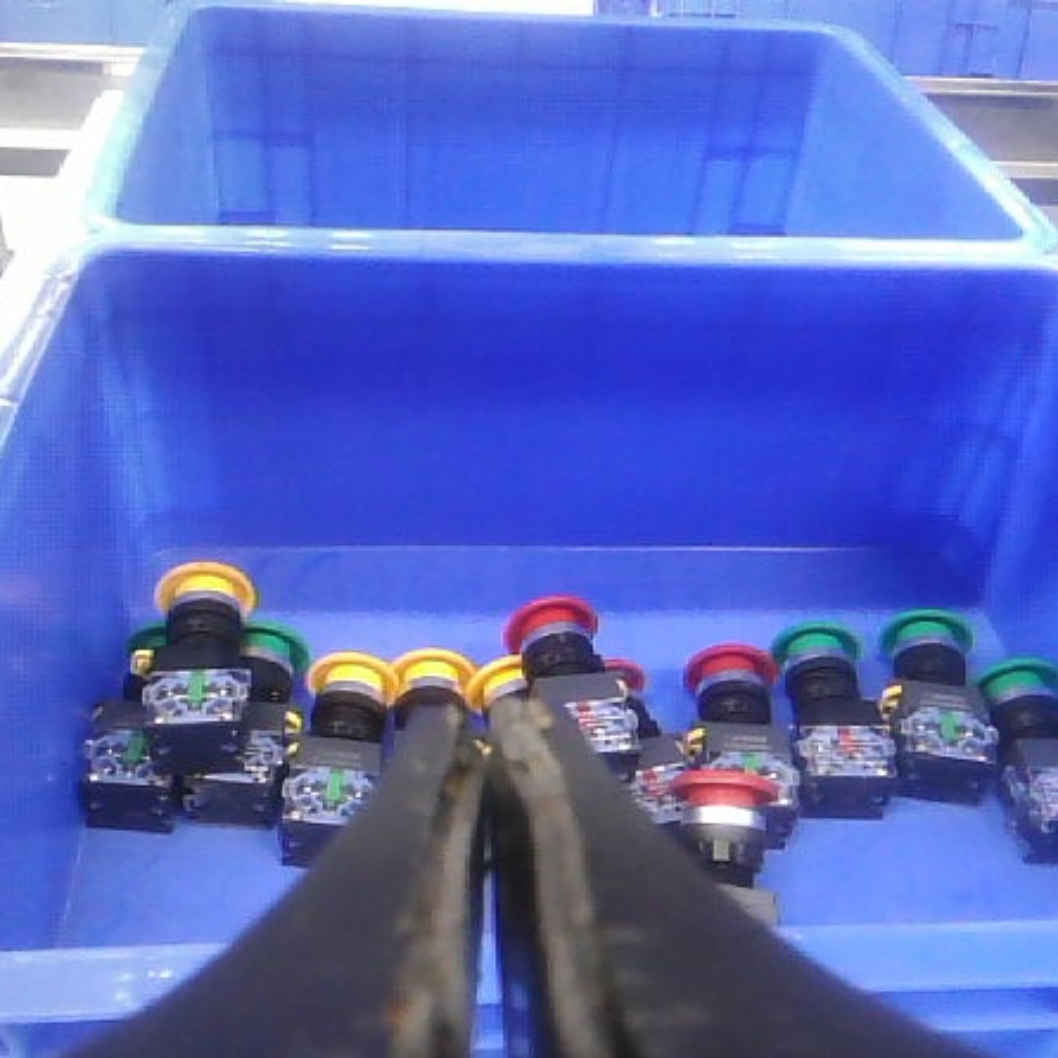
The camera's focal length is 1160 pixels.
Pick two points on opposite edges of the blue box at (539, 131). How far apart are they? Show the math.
Actual size ≈ 42.8 cm
Opposite edges: (122, 115), (973, 148)
Size in the image = √((973 − 122)² + (148 − 115)²) = 852 px
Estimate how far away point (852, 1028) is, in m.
0.067
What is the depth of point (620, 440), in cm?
53.5
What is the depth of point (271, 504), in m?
0.544
